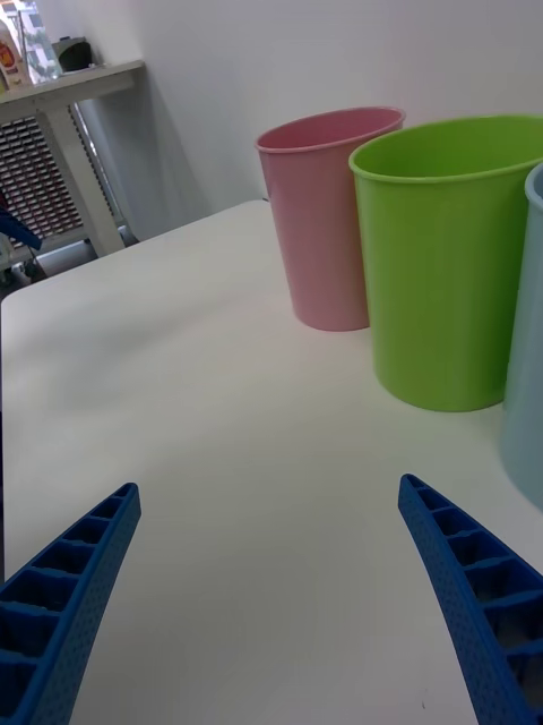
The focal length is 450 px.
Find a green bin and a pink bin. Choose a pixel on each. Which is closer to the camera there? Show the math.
Green bin: at (447, 262), depth ≈ 33.2 cm
Pink bin: at (328, 216), depth ≈ 46.2 cm
Depths: 33.2 < 46.2
Answer: green bin
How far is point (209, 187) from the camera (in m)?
1.320
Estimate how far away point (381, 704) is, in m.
0.261
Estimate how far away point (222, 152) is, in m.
1.126
